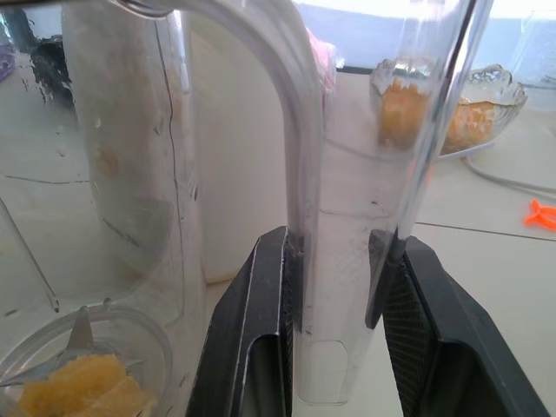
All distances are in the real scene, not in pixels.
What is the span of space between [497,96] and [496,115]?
0.068 ft

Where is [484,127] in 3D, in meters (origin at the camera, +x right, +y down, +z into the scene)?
(0.215, -0.084, 0.350)

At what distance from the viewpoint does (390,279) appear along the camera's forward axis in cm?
7.6

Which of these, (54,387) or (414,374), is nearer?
(414,374)

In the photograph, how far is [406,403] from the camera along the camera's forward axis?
0.236 ft

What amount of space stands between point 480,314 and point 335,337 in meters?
0.035

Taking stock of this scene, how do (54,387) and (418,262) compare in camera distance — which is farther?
(54,387)

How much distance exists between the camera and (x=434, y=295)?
65mm

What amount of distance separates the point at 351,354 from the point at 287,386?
0.030 meters

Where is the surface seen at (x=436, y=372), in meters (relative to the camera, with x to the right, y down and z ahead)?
(0.029, 0.029, 0.061)

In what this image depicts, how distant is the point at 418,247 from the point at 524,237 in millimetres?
242

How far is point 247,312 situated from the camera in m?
0.063

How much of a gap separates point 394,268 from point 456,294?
1.3 centimetres

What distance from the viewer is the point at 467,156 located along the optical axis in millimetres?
351

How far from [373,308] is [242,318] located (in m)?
0.034

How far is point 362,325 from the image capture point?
0.273 feet

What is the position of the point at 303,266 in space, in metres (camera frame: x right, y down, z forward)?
(0.006, 0.012, 0.073)

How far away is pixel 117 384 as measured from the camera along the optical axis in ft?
0.358

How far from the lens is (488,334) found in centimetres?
6.0

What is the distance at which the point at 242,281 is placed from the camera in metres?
0.069
